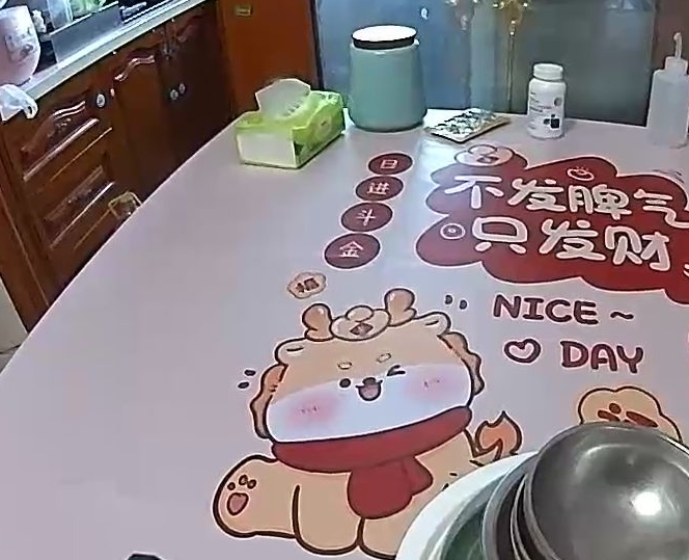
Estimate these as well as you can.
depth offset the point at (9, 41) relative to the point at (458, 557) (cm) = 104
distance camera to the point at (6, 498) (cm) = 44
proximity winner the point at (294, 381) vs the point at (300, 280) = point at (294, 381)
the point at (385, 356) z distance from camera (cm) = 52
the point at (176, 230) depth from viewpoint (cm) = 73
